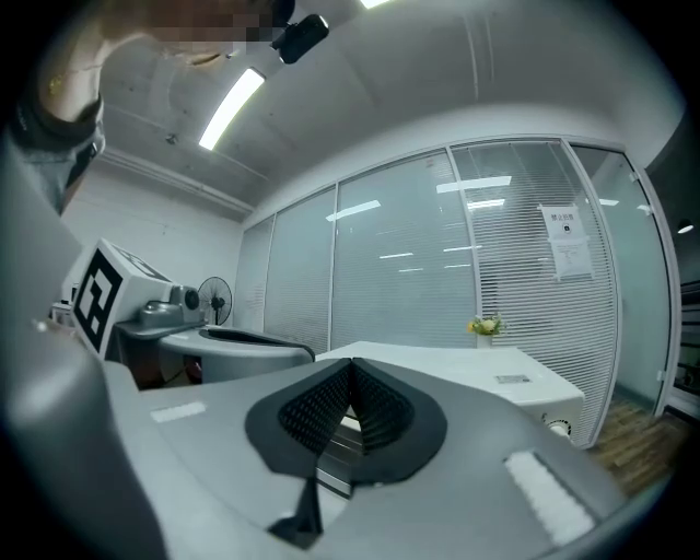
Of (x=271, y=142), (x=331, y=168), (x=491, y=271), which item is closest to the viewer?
(x=491, y=271)

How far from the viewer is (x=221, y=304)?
224.2 cm

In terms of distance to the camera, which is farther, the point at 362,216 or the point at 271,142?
the point at 271,142

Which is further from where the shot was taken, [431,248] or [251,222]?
[251,222]

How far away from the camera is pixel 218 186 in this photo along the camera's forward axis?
230.0cm

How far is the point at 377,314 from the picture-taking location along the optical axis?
3.906 feet

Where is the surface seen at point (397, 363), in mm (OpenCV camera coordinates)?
(84, 158, 276)

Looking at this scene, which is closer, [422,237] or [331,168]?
[422,237]

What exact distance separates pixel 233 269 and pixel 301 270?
1892mm

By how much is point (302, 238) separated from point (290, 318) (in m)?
0.886

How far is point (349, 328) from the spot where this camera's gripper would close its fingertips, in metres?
1.243

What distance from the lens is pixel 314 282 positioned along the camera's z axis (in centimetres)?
157.2

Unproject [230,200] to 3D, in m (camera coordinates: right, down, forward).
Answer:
(-2.133, -1.347, 2.377)

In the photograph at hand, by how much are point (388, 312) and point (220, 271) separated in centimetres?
292.0

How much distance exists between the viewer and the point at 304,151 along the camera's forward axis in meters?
2.184

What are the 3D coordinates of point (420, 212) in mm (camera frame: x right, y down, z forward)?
(513, -481, 1135)

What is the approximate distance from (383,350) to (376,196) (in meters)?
1.338

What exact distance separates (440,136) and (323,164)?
4.567 feet

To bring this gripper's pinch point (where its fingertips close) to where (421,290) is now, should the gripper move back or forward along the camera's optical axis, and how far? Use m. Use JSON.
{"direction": "forward", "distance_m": 0.948}

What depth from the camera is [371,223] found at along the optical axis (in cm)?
134.7

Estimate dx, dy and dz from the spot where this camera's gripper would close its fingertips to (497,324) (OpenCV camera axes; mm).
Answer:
(682, 166, 500)

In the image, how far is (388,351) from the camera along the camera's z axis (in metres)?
0.360

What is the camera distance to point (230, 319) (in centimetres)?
250.1

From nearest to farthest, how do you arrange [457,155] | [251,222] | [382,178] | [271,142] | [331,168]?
[457,155], [382,178], [331,168], [271,142], [251,222]

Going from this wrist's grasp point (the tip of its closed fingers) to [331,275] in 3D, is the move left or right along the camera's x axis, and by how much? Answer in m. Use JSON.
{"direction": "left", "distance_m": 0.169}

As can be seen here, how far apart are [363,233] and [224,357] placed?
1.374 meters

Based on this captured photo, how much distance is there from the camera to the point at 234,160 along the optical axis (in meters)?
1.855
